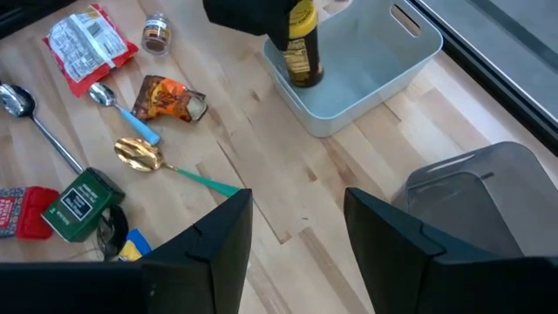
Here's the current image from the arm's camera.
What's the distance to the spot at (365, 70) from the camera position (cm)?
42.4

I'd like the distance from the camera to the pale blue bin located at (366, 71). (in cm)
42.3

Where along the depth axis is the spot at (492, 204), counting from the camera (cm)?
32.3

Can you tell how far the spot at (493, 22) is from the camera (cm)?
146.3

Checking: how far is the spot at (545, 161) from my camera right now (cm)?
36.5

